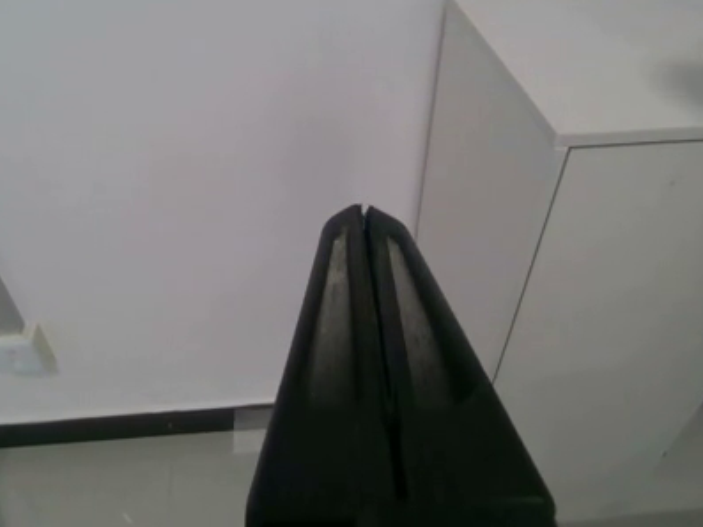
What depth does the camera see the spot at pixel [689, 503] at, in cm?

89.3 centimeters

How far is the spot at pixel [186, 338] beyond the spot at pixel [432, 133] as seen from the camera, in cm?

22.5 centimeters

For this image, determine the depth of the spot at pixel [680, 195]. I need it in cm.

41.0 centimeters

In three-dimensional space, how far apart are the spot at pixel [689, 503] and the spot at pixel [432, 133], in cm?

68.7 centimeters

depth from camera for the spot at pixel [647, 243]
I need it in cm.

43.8 centimeters

